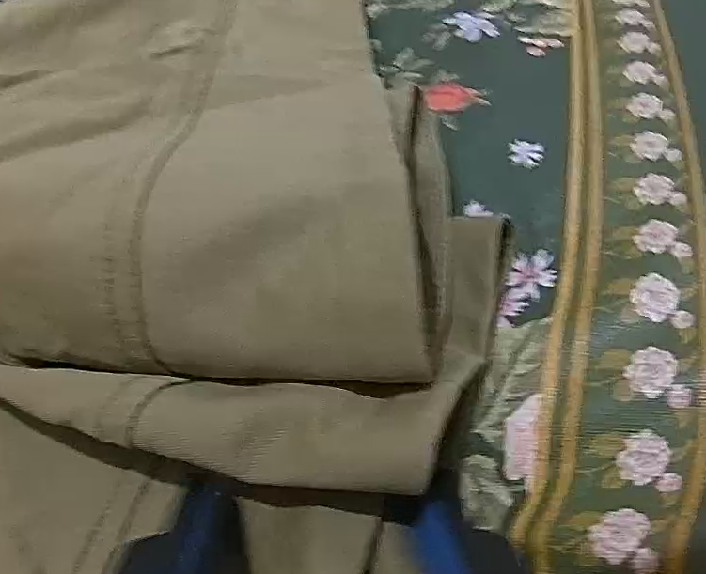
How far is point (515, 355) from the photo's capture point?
118 mm

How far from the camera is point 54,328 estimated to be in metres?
0.12

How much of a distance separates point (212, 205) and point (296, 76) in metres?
0.09

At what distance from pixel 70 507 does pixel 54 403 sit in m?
0.03

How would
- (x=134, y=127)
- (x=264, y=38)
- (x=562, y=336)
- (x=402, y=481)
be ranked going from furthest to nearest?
(x=264, y=38) → (x=134, y=127) → (x=562, y=336) → (x=402, y=481)

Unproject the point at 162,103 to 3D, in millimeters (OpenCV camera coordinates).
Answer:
(-61, -61, 177)

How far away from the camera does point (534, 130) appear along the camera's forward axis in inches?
6.48

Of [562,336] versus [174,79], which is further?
[174,79]

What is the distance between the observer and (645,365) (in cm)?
10.2

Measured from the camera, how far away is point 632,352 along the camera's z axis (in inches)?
4.15

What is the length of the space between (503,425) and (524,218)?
0.195 feet

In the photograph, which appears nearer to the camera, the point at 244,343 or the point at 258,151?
the point at 244,343

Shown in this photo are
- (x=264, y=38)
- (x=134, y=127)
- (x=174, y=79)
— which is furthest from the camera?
(x=264, y=38)

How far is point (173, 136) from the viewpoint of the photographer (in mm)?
144

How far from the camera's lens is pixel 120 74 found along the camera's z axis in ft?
0.62

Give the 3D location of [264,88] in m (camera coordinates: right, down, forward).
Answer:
(-0.027, -0.064, 0.178)

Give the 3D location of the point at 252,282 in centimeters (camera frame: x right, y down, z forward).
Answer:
(-1.9, -0.1, 10.8)

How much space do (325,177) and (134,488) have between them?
0.260 ft

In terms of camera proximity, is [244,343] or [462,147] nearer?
[244,343]

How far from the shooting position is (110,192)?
0.12 m

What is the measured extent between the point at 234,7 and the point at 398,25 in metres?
0.07

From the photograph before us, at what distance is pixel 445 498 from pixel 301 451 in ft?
0.09

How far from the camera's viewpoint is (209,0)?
24.2 cm
